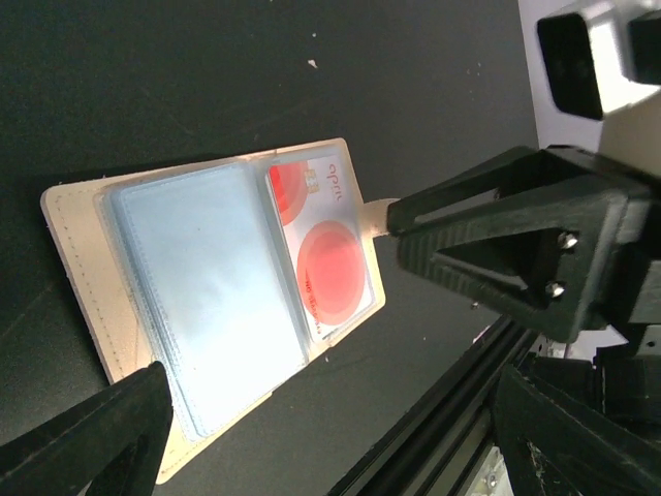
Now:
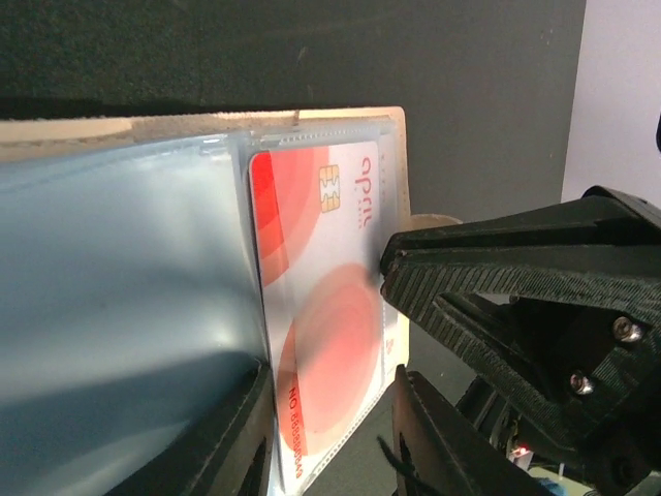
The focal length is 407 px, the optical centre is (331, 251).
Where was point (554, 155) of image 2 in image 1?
hidden
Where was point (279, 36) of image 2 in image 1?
[241, 132]
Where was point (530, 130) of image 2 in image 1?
[477, 143]
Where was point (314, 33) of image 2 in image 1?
[261, 125]
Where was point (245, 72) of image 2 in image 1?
[225, 154]
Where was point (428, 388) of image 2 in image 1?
on the gripper
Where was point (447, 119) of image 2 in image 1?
[377, 151]
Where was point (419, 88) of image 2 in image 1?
[345, 137]
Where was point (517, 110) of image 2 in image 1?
[454, 131]
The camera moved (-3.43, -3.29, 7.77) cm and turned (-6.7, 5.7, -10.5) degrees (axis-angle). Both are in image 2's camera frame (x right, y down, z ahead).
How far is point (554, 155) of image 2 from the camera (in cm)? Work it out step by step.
In image 1: hidden, so can't triangulate
Depth ≈ 44.4 cm
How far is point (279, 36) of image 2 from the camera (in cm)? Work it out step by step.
In image 1: (241, 132)
Lens distortion: small
Without the rotation = (241, 132) rotated by (6.7, -5.7, 10.5) degrees = (222, 55)
Shift in x = 222 − 279 = -57 px
Pixels from centre = 222 − 331 = -109 px
Depth = (focal length × move right − pixels from centre × move ahead) ÷ shift = (407 × (-3.43) − (-109) × 7.77) ÷ (-57) = (-1396.01 − (-846.93)) ÷ (-57) = -549.08 ÷ (-57) = 9.6 cm
